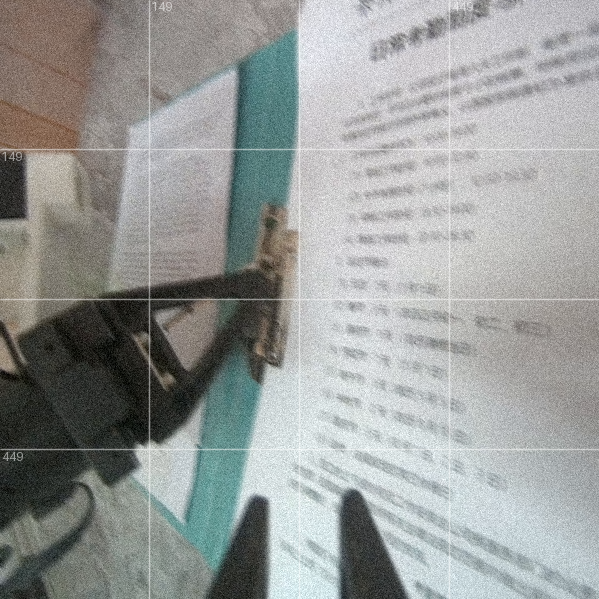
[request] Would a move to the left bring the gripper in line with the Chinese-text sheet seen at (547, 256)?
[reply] no
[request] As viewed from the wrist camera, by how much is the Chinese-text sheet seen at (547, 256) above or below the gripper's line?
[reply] up by 4.1 cm
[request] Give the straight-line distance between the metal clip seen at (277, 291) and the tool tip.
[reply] 13.0 cm
